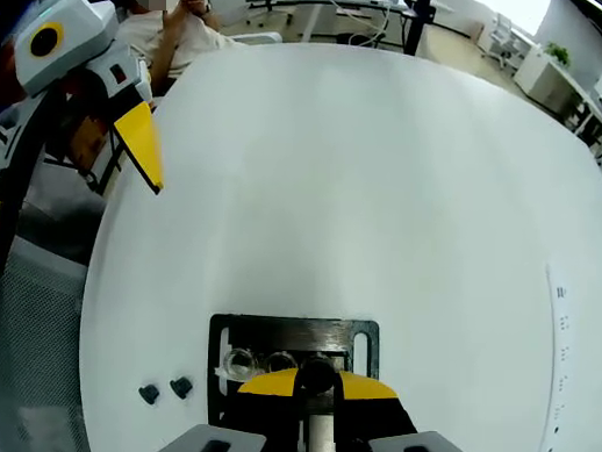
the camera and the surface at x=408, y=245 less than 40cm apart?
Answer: yes
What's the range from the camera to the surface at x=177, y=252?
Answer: 21.9cm
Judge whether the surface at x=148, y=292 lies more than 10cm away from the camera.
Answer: yes
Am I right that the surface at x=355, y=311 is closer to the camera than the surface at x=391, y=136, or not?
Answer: yes
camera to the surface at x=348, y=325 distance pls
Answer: 14.7cm
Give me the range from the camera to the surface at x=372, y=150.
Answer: 26.7cm
